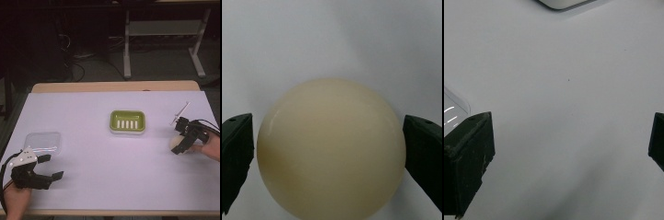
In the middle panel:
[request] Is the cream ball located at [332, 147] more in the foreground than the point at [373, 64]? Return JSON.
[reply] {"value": true}
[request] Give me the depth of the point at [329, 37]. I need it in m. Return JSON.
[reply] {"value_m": 0.113}
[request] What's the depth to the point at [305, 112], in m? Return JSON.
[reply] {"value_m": 0.079}
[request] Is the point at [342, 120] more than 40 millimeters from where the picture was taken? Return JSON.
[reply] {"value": true}
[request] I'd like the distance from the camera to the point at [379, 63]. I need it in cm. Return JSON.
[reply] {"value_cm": 11.6}
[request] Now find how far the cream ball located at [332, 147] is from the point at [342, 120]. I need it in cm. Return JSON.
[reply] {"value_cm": 1.1}
